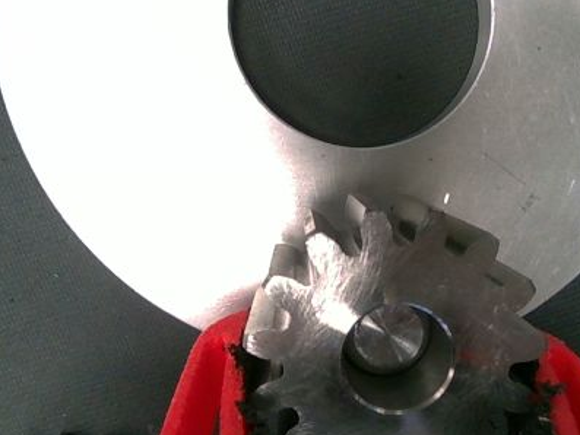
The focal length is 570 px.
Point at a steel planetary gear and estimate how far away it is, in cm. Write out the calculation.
Position in the image: (389, 327)
Endpoints: (253, 307), (525, 398)
Size in pixels = √((525 - 253)² + (398 - 307)²) = 287 px
Real size ≈ 3.9 cm
Depth = focal length · real size / size in pixels = 570 · 3.9 / 287 = 7.7 cm
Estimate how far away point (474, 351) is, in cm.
7.7
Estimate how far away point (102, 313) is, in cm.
11.5
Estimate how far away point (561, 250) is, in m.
0.12
